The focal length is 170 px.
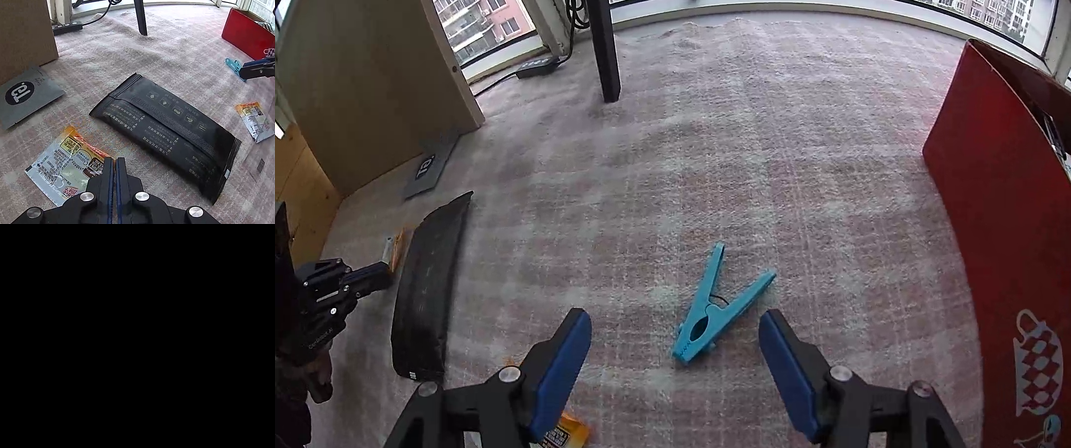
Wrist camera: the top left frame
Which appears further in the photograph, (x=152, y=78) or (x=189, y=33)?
(x=189, y=33)

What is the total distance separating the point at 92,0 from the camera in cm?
35.1

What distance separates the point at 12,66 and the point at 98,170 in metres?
0.169

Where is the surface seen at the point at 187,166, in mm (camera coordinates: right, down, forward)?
(42, 44, 132)

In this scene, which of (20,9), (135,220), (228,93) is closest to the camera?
(135,220)

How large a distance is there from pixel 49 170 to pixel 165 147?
9.8 cm

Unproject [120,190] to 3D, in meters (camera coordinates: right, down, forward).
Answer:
(-0.008, 0.041, 0.085)

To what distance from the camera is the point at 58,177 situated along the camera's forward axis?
11.9 cm

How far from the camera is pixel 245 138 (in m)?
0.179

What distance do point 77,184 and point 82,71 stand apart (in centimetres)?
13.9

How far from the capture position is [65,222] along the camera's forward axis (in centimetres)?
5.3

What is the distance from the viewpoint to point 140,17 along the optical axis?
11.04 inches

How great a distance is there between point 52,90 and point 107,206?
144 millimetres

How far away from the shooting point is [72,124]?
0.153 meters

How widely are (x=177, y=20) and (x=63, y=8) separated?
285 millimetres

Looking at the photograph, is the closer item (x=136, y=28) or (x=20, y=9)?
(x=20, y=9)

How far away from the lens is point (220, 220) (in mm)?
114

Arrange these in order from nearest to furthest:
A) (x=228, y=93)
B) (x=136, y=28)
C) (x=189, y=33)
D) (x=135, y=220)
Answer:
(x=135, y=220), (x=228, y=93), (x=136, y=28), (x=189, y=33)

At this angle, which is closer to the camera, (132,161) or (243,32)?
(132,161)

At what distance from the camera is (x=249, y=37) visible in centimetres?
32.8

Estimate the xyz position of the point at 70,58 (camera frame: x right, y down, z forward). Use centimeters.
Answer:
(-9.2, -7.7, 22.1)

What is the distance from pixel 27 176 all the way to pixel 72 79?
12.4 centimetres

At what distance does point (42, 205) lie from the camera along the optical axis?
101mm
